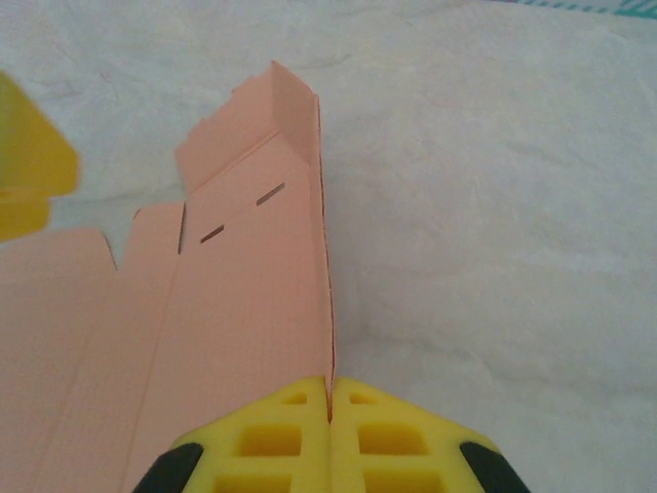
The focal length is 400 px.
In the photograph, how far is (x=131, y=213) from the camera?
0.885 ft

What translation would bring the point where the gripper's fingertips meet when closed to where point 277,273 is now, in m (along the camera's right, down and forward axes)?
(-0.022, -0.023, 0.091)

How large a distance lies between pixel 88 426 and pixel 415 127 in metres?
0.26

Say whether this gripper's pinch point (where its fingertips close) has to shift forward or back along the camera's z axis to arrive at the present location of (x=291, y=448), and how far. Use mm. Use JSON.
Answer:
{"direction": "back", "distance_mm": 20}

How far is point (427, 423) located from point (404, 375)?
13.0 cm

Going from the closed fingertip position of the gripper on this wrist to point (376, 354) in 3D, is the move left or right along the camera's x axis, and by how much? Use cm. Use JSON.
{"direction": "right", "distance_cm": 2.5}

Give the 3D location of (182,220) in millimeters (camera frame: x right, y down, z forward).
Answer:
(-89, -17, 254)

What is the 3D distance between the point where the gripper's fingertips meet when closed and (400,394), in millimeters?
108

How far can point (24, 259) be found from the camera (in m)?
0.26

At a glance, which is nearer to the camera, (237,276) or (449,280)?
(237,276)

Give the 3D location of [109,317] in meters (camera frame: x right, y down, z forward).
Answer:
(-0.120, 0.039, 0.224)

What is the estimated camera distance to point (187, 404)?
0.18 metres

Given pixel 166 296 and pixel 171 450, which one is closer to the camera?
pixel 171 450

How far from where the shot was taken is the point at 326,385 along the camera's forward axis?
0.09 m

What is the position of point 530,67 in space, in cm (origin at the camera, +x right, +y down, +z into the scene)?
(16.0, -14.0, 31.0)

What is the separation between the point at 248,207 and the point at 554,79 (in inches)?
9.89

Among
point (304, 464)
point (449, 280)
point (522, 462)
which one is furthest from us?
point (449, 280)

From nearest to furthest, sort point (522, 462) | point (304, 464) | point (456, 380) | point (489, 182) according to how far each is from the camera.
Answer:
point (304, 464) → point (522, 462) → point (456, 380) → point (489, 182)

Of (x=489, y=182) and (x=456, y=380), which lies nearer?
(x=456, y=380)

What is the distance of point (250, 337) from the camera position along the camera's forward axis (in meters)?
0.17

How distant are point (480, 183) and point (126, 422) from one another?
0.775 ft

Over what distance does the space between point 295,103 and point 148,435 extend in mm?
175

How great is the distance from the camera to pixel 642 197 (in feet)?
0.77

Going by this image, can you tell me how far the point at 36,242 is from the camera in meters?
0.26

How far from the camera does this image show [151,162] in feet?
0.97

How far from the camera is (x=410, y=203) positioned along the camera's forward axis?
25.0 cm

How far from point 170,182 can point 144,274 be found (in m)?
0.08
